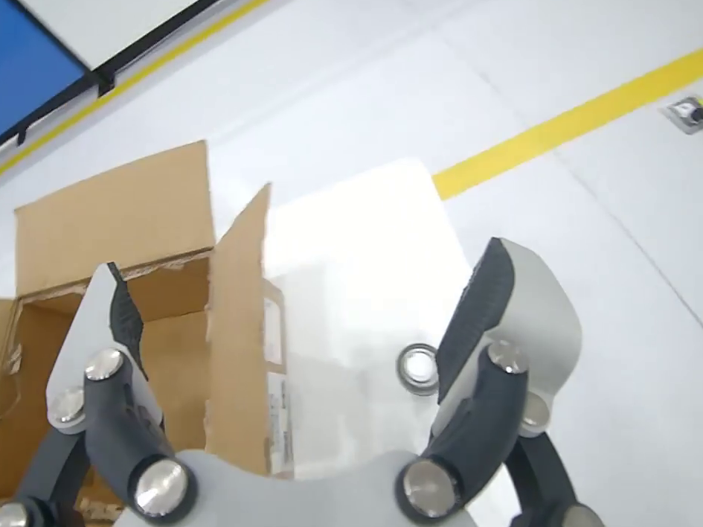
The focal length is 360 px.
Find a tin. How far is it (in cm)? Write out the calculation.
Position in the image: (416, 365)
Endpoints: (417, 343), (417, 394)
Apparent span = 394 - 343 = 51 px
Actual span: about 5.1 cm
Depth = focal length * actual span / apparent span = 360 * 5.1 / 51 = 36.0 cm
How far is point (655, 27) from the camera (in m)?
1.045
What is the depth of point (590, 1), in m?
1.190
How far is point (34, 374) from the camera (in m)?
0.431
